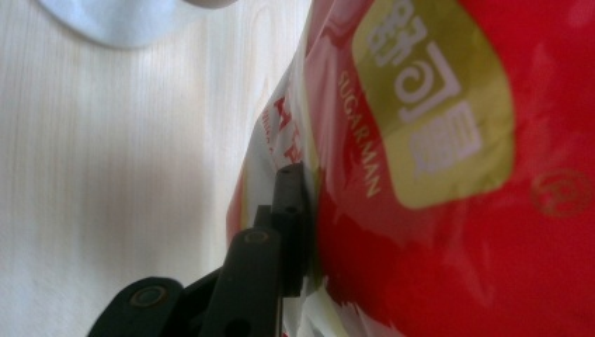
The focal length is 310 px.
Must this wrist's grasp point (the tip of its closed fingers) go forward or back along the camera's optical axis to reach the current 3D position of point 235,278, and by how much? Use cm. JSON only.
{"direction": "back", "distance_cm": 5.1}

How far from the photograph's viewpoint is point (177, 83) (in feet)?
0.693

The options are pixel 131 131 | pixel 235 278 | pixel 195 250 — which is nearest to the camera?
pixel 235 278

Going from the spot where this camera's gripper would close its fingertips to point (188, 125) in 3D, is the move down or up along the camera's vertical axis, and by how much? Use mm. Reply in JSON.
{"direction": "up", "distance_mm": 37}

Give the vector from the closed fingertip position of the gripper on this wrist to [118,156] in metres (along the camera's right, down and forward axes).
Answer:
(-0.114, -0.013, 0.066)

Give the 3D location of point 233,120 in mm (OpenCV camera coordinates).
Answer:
(-53, -40, 255)

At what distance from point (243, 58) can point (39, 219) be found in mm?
187

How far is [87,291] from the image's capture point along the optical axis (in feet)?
0.538

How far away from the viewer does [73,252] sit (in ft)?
0.521

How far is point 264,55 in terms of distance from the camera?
0.290 meters

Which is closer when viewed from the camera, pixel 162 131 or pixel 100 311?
pixel 100 311

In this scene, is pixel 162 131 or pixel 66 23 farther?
pixel 162 131

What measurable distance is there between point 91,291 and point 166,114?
0.371 ft

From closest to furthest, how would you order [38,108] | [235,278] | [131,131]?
[235,278] < [38,108] < [131,131]

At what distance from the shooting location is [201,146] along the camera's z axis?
0.228m

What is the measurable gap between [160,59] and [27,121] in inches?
3.33

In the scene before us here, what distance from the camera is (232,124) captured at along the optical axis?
0.254m

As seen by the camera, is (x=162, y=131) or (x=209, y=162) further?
(x=209, y=162)

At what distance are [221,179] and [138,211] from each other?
0.070m

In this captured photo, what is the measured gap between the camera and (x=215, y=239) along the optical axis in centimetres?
23.8

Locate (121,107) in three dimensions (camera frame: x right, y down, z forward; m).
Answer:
(-0.104, -0.036, 0.180)

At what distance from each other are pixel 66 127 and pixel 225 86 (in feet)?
0.389

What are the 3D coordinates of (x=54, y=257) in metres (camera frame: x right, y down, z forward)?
(-0.122, 0.045, 0.152)

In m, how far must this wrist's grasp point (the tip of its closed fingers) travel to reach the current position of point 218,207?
0.148

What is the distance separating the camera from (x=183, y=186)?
0.214 metres

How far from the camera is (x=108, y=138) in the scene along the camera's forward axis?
174 millimetres

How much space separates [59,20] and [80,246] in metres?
0.118
